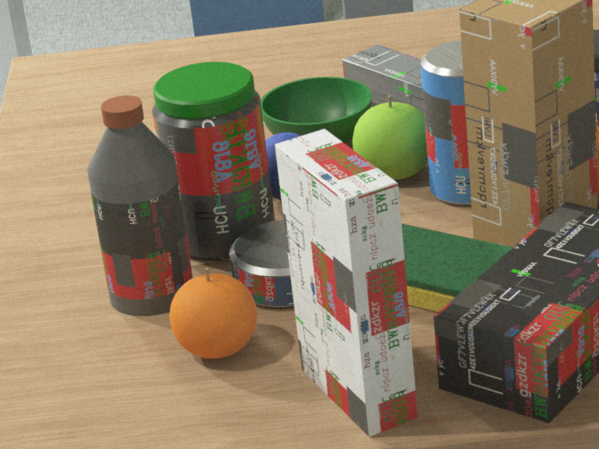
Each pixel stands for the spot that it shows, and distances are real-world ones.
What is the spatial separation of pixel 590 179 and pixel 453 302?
214mm

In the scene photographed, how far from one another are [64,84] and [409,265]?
1.834ft

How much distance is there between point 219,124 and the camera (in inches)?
53.25

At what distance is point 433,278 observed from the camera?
4.291 ft

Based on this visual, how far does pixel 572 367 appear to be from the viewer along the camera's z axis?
46.63 inches

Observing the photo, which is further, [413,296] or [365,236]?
[413,296]

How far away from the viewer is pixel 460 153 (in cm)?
142.5

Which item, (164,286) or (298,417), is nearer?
(298,417)

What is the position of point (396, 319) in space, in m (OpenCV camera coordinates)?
(0.063, 0.061, 1.153)

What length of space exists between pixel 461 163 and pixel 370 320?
318mm

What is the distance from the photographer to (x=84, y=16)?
410.6 centimetres

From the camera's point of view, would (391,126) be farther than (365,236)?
Yes

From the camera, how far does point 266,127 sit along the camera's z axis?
162.4 centimetres

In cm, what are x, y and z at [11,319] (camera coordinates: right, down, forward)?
(-22.1, 7.3, 136.6)

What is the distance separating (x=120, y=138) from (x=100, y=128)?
366 mm

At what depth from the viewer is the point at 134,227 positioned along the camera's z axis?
131.3cm

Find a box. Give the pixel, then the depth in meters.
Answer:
[348, 279], 1.131 meters

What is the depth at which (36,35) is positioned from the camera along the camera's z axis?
4029mm
